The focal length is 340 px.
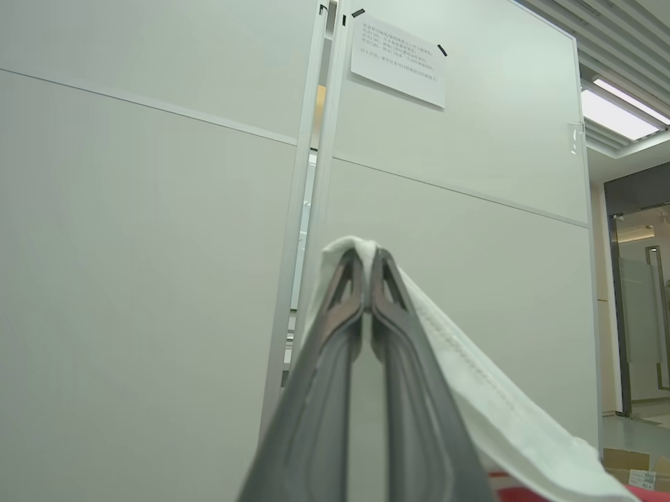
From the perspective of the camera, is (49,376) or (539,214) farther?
(539,214)

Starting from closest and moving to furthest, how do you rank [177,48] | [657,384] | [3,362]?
[3,362] → [177,48] → [657,384]

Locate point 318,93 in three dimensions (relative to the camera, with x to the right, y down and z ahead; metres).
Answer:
(-0.039, -0.389, 0.818)

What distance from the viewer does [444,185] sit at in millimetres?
926

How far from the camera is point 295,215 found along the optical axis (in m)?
0.75

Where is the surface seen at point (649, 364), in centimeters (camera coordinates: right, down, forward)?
(323.0, 117.5, 321.6)

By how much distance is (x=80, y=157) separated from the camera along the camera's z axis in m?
0.62

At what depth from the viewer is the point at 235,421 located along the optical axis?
66.4cm

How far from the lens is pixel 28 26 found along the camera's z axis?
23.56 inches

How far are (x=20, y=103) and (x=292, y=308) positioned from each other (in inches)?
24.36

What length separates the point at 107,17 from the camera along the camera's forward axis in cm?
65.1

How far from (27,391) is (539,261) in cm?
125.2

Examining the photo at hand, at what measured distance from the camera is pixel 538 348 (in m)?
0.98

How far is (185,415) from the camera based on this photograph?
0.64 metres

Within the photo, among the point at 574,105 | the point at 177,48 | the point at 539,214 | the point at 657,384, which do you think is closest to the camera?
the point at 177,48

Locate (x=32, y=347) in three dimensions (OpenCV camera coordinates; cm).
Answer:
(-49.4, 15.8, 56.4)

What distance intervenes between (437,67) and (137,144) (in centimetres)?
82.4

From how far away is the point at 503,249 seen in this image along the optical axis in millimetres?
984

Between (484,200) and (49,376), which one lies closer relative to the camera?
(49,376)

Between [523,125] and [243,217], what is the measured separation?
3.205 feet

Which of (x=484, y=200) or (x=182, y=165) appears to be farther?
(x=484, y=200)

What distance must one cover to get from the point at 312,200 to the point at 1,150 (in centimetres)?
56.0

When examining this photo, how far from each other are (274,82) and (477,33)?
74.7cm
